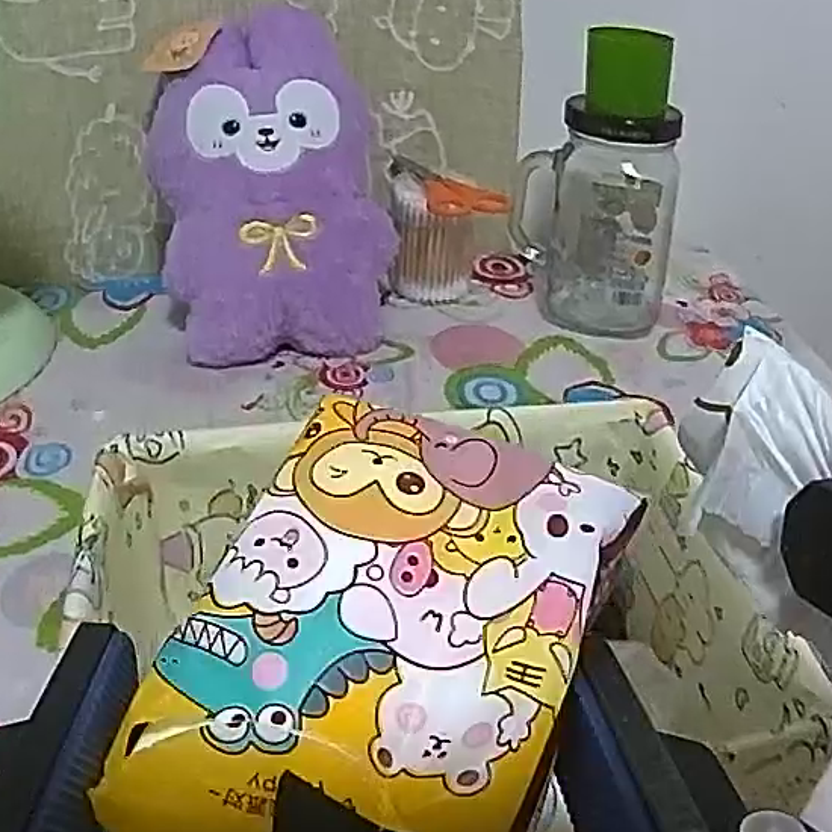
- Which way should the purple plush toy at (279,253) be pushed to move it toward the nearest side edge of the photo, right or left?
- left
- To get the purple plush toy at (279,253) centred in the shot as soon as possible, should the camera turn right or left?
- left
